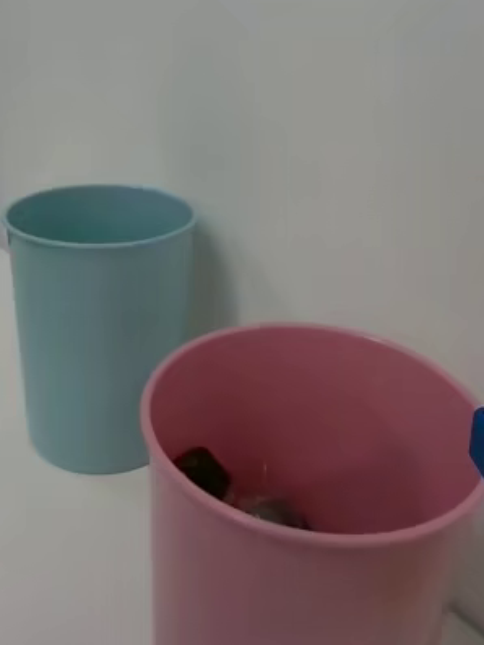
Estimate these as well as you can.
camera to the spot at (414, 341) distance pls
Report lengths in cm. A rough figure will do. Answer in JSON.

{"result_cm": 45}

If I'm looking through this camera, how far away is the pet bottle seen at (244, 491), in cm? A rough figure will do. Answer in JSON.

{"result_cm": 42}

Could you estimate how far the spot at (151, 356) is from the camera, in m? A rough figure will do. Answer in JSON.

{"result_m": 0.55}

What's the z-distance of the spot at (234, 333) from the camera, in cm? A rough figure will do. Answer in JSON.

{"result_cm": 37}

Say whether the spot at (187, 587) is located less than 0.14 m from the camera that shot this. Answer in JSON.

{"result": false}

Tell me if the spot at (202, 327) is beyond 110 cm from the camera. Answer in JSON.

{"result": false}

